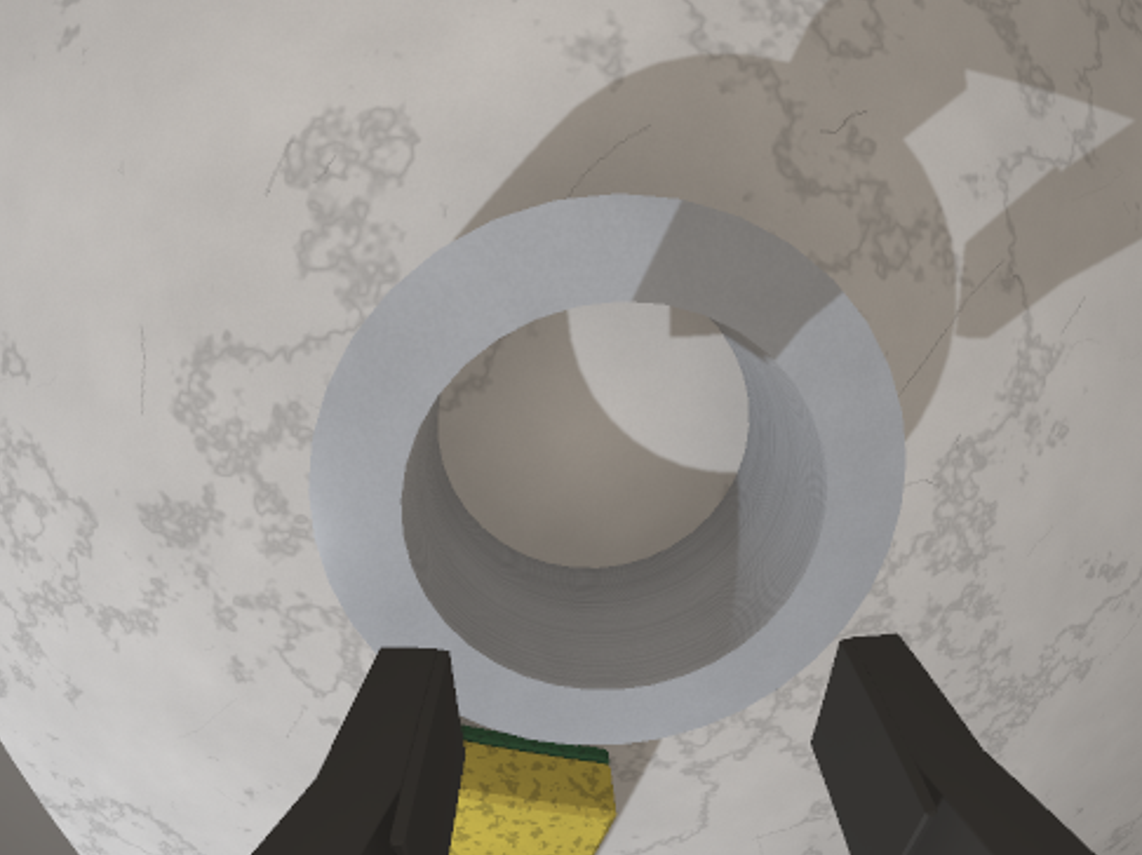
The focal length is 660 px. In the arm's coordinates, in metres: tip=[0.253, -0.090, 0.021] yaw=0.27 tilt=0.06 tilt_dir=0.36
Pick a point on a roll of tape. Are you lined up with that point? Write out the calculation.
Roll of tape: at (668, 604)
Spot straight below the gripper: (597, 482)
Offset right in the image ≈ 0.015 m
Offset up in the image ≈ -0.022 m
Image right, in the arm's axes = (cos(yaw), sin(yaw)) = (cos(0.27), sin(0.27)) = (0.964, 0.267)
Image up, in the arm's axes = (-sin(yaw), cos(yaw)) = (-0.267, 0.964)
Move = offset right × image right + offset up × image up = 0.015 × (0.964, 0.267) + (-0.022) × (-0.267, 0.964) = (0.020, -0.017) m
New position = tip + move = (0.253, -0.090) + (0.020, -0.017) = (0.273, -0.107) m
Length of the move = √(0.020² + (-0.017)²) = 0.026 m
Lined up (within 0.02 m)? 0.026 ≥ 0.02, so no
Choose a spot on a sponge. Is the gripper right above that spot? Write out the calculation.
Sponge: at (522, 832)
Spot straight below the gripper: (597, 482)
Offset right in the image ≈ -0.024 m
Offset up in the image ≈ -0.100 m
Image right, in the arm's axes = (cos(yaw), sin(yaw)) = (cos(0.27), sin(0.27)) = (0.964, 0.267)
Image up, in the arm's axes = (-sin(yaw), cos(yaw)) = (-0.267, 0.964)
Move = offset right × image right + offset up × image up = -0.024 × (0.964, 0.267) + (-0.100) × (-0.267, 0.964) = (0.004, -0.103) m
New position = tip + move = (0.253, -0.090) + (0.004, -0.103) = (0.257, -0.193) m
Length of the move = √(0.004² + (-0.103)²) = 0.103 m
Lined up (within 0.02 m)? 0.103 ≥ 0.02, so no
